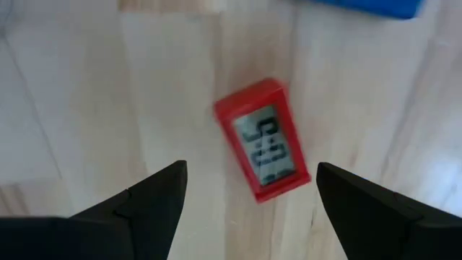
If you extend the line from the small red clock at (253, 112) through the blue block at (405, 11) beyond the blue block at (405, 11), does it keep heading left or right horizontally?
right
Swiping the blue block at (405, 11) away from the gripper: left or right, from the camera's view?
right
